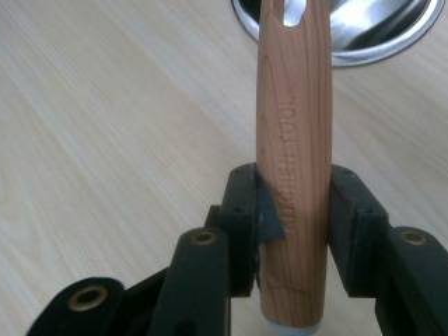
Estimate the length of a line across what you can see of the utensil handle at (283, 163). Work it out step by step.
Physical span ≈ 2.2 cm
Opposite edges: (256, 163), (331, 163)
Span in pixels = 331 - 256 = 75 px
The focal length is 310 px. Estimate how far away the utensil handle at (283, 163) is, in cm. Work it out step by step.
Depth = focal length * physical span / span in pixels = 310 * 2.2 / 75 = 9.1 cm
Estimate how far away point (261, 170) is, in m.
0.09
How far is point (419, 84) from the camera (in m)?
0.18
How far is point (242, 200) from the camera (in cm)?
8.0
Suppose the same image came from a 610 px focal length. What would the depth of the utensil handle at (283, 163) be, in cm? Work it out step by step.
Depth = focal length * physical span / span in pixels = 610 * 2.2 / 75 = 17.9 cm
